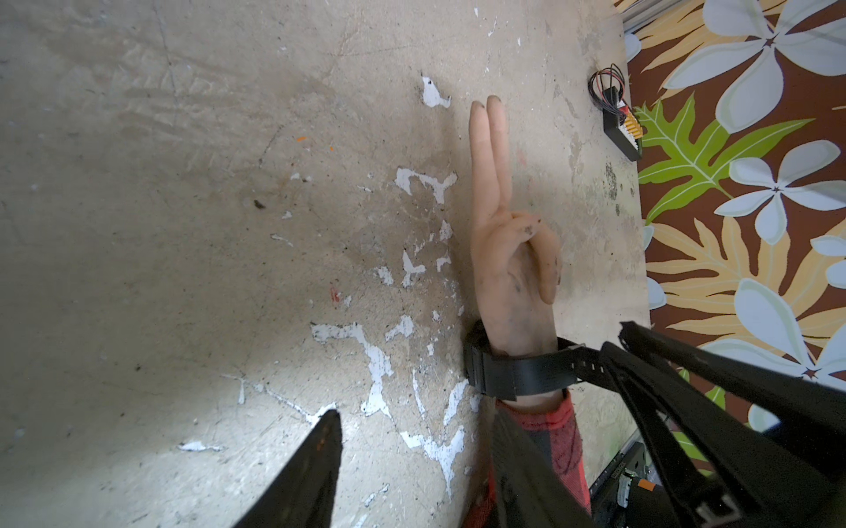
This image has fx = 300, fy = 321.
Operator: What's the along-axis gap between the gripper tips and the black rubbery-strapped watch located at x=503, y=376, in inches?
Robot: 2.9
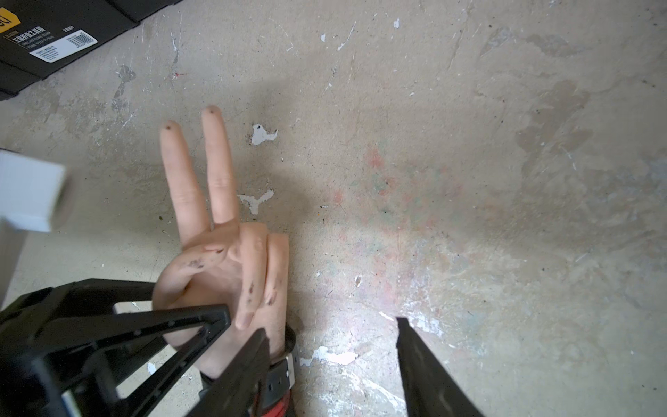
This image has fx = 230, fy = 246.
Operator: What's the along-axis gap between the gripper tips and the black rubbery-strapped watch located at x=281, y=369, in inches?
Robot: 1.9
